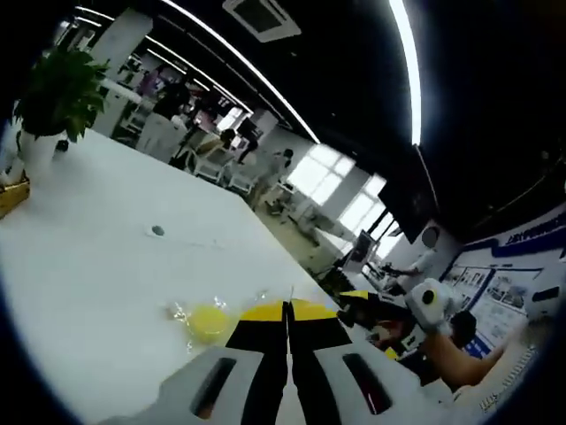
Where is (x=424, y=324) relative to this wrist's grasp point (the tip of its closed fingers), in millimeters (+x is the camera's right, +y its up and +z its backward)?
(207, -116, -60)

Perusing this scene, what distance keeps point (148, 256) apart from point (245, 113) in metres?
6.549

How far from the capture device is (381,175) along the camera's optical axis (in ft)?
15.658

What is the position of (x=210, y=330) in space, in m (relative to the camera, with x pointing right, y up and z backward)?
(-0.138, -0.213, -0.269)

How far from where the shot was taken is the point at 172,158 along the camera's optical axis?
2.887m

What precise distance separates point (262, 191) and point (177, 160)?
187.2 cm

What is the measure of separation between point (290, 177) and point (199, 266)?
231.49 inches

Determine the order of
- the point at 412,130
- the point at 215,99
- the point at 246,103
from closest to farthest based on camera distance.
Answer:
the point at 412,130 → the point at 215,99 → the point at 246,103

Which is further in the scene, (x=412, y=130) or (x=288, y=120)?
(x=288, y=120)

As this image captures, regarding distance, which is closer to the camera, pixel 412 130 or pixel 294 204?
pixel 412 130

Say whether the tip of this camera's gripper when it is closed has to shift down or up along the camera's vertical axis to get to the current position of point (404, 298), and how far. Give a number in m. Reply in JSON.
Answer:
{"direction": "down", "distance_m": 0.095}

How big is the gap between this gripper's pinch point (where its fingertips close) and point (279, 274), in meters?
0.637

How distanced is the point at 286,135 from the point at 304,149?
97.7 cm

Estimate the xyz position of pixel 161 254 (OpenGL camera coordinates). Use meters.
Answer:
(-0.310, -0.104, -0.382)

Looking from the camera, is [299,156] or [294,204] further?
[299,156]

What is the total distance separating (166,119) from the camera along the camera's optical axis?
6.592 feet

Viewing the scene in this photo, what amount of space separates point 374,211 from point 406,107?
3.213 meters

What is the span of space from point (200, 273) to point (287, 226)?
4.501m

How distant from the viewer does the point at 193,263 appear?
448mm

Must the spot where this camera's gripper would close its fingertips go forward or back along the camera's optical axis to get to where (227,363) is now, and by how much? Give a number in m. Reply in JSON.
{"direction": "back", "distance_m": 0.078}

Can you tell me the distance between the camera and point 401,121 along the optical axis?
2.285m

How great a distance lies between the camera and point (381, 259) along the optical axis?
4167mm

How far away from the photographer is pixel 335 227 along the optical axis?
5.036m

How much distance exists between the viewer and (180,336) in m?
0.245

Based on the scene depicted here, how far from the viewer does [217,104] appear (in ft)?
9.234

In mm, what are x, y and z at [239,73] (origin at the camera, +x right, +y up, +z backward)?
(-1377, 4022, -4241)

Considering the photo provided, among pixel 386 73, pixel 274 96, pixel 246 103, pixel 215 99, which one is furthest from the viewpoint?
pixel 246 103
